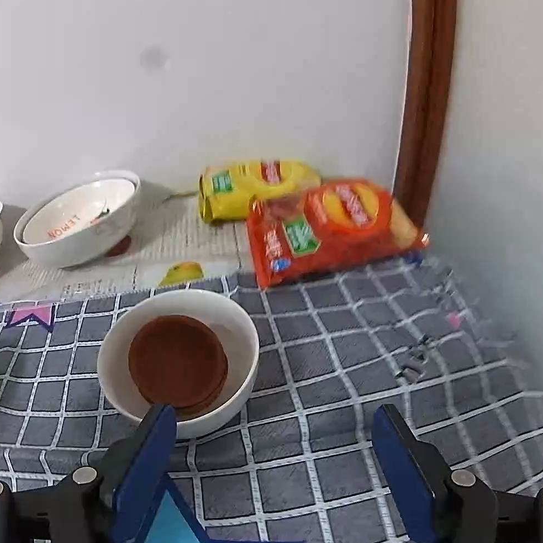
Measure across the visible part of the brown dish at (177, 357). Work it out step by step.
Real span ≈ 7.6 cm
Edges: (130, 345), (225, 380)
Apparent span = √((225 - 130)² + (380 - 345)²) = 101 px
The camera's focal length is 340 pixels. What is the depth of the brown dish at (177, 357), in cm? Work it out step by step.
Distance from the camera = focal length × real span / apparent span = 340 × 7.6 / 101 = 25.6 cm
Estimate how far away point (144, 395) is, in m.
0.227
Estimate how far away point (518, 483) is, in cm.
19.6
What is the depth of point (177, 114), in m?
0.431
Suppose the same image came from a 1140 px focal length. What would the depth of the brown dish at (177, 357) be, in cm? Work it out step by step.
Distance from the camera = focal length × real span / apparent span = 1140 × 7.6 / 101 = 85.8 cm
